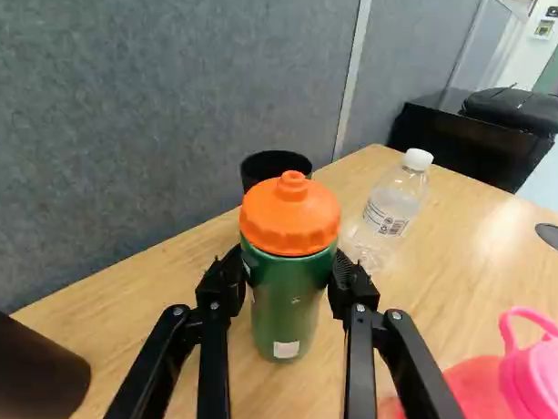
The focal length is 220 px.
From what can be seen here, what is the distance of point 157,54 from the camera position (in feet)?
0.931

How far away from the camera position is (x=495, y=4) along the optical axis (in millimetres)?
939

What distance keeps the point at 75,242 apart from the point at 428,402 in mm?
437

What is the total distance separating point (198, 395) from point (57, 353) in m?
0.225

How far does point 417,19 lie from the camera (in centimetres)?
60.3

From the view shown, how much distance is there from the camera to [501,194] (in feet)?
1.693

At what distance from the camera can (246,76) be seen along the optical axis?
37.2 centimetres

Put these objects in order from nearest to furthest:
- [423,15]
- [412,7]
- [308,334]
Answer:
1. [308,334]
2. [412,7]
3. [423,15]

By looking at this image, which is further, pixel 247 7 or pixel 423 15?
pixel 423 15

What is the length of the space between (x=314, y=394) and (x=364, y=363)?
7.35 inches

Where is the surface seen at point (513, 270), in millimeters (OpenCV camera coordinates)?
(402, 104, 345)

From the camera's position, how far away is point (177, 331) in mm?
109

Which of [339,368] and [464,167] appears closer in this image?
[339,368]

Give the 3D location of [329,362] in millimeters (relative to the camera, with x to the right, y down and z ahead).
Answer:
(59, 182, 248)

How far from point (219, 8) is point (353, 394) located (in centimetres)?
42.5

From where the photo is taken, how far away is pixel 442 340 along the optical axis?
0.265m

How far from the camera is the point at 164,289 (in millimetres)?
320

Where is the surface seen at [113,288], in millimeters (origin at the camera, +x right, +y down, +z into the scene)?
(-244, 116, 320)

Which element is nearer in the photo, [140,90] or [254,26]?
[140,90]

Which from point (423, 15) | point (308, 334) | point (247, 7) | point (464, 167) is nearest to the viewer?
point (308, 334)

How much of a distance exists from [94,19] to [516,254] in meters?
0.708

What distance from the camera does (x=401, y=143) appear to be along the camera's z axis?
83.4 centimetres

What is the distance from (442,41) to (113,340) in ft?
4.013
